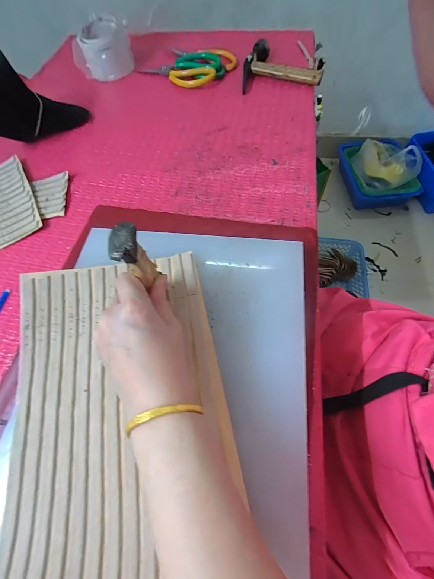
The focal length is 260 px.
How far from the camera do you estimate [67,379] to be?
0.243 m

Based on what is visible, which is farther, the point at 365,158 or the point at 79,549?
the point at 365,158

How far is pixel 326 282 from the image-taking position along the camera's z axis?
1.117 m

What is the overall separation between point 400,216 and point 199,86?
1211mm

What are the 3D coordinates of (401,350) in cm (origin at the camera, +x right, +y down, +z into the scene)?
(22.2, 7.3, 31.2)

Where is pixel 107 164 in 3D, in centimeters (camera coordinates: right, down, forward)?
(-18.5, -21.1, 43.4)

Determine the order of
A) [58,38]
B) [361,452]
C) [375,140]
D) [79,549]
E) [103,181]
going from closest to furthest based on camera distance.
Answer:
[79,549] < [361,452] < [103,181] < [58,38] < [375,140]

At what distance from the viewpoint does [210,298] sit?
276mm

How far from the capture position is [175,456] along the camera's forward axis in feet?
0.499

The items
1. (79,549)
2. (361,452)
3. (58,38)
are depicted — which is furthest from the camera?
(58,38)

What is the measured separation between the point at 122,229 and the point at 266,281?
0.161 meters

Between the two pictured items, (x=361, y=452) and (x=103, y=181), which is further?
(x=103, y=181)

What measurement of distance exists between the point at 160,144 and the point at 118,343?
1.317ft

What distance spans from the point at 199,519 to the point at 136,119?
567 mm

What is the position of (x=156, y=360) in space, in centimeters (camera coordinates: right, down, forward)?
(-4.1, 4.8, 17.6)

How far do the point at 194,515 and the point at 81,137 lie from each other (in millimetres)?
571

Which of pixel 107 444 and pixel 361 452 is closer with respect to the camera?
pixel 107 444

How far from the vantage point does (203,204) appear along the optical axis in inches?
15.15

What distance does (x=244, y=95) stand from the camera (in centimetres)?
50.1

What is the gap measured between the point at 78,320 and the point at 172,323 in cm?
12.6

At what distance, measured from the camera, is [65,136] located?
47.9 centimetres

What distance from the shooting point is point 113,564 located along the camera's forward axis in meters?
0.179

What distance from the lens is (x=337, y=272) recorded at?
109.7cm
